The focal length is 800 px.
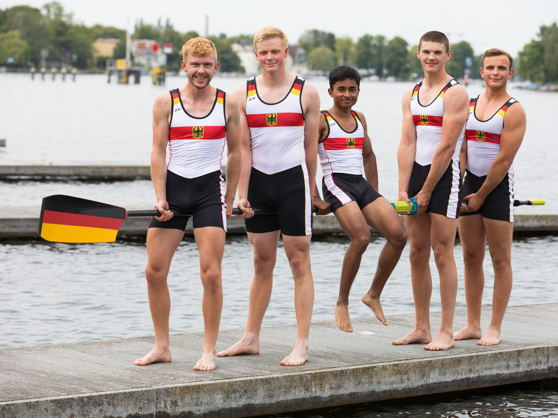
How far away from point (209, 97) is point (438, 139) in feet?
6.04

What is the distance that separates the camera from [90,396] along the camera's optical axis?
198 inches

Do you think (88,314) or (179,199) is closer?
(179,199)

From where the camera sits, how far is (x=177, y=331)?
9.06 m

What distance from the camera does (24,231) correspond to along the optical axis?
13.7 m

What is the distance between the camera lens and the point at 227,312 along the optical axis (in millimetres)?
9945

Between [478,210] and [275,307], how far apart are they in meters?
4.25

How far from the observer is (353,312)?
10194 mm

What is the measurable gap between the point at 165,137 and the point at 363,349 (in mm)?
2311

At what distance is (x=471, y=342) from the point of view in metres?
6.62

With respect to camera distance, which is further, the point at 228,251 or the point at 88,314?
the point at 228,251

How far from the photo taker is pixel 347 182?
21.0 ft

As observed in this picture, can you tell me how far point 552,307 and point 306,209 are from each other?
3592 millimetres

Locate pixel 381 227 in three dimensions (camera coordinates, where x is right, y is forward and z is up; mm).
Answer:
(806, 6289, -142)

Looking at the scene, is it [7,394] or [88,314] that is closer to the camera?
[7,394]

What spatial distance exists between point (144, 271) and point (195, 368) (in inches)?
245

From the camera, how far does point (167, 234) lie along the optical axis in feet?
18.4

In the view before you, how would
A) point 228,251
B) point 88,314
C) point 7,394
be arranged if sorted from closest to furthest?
point 7,394
point 88,314
point 228,251

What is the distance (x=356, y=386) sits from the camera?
5.87m

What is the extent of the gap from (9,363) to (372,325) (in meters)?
3.15

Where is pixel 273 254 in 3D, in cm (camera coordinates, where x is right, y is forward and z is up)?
(-4, 598, -34)

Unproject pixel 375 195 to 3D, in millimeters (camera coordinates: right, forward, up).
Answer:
(772, 6403, 107)

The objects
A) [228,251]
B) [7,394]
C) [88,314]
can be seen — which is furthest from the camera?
[228,251]
